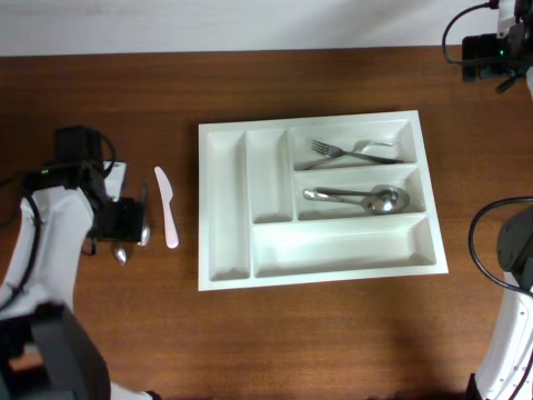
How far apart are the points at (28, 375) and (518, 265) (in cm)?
51.5
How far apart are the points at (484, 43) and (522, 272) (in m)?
0.37
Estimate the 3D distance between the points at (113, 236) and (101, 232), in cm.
2.0
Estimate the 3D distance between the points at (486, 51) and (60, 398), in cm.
71.1
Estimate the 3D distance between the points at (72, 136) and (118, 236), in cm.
17.0
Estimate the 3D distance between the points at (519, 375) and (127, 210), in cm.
59.3
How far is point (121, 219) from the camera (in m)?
0.77
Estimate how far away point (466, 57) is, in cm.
79.0
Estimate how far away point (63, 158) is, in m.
0.66
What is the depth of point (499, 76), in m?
0.77
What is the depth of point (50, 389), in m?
0.45
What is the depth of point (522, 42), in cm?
60.0
